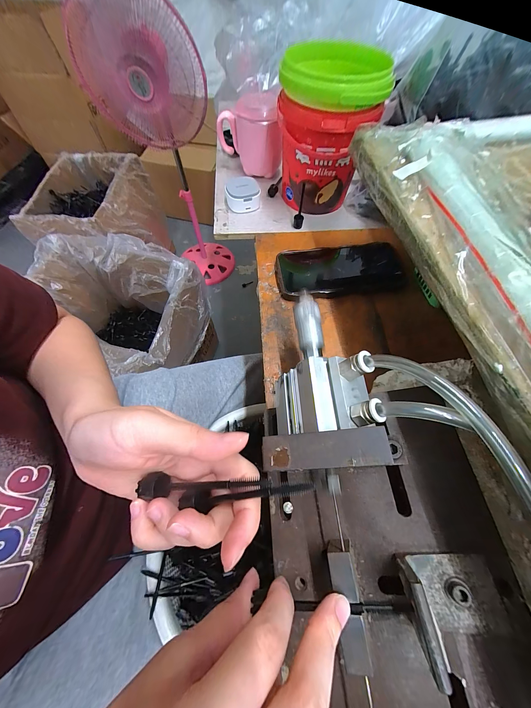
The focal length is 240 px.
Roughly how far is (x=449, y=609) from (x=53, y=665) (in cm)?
39.1

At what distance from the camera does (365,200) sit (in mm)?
384

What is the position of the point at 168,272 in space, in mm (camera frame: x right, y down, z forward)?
(-282, -237, 698)

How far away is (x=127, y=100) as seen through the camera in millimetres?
682

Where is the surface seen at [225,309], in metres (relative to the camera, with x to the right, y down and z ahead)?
(-0.195, -0.220, 1.180)

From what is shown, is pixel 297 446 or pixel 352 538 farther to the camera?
pixel 352 538

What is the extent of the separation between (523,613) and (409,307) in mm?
265

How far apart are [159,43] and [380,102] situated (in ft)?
2.471

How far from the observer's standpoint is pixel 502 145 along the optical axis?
213 millimetres

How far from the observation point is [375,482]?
0.586 ft

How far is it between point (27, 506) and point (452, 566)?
307 millimetres

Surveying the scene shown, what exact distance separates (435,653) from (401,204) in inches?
10.48

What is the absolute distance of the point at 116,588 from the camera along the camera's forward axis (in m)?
0.296

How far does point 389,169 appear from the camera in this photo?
8.07 inches

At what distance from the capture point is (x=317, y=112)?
0.914ft

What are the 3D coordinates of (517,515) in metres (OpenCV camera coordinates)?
(0.168, 0.108, 0.160)

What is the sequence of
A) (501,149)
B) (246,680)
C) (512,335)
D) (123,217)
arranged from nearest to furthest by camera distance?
(246,680) < (512,335) < (501,149) < (123,217)

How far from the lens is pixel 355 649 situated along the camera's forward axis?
12.6cm

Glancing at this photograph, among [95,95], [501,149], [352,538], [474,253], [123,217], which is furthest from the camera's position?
[123,217]

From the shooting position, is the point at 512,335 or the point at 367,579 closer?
the point at 512,335

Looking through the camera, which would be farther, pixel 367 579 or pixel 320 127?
pixel 320 127

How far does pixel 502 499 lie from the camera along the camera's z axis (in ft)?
0.544

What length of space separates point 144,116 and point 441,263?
38.44 inches
